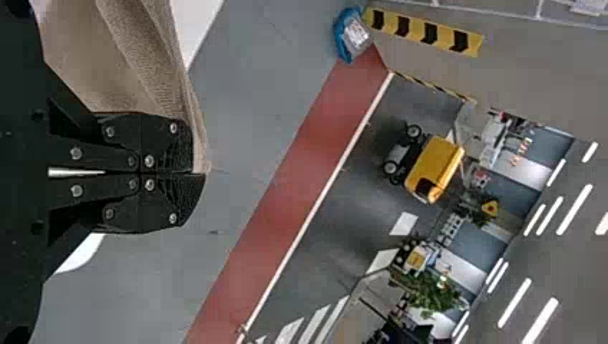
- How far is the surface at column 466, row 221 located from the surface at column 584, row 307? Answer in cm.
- 972 cm.
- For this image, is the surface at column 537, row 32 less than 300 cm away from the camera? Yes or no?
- Yes.
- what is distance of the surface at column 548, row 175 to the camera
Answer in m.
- 10.79 m.
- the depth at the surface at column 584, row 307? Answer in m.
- 3.78 m.
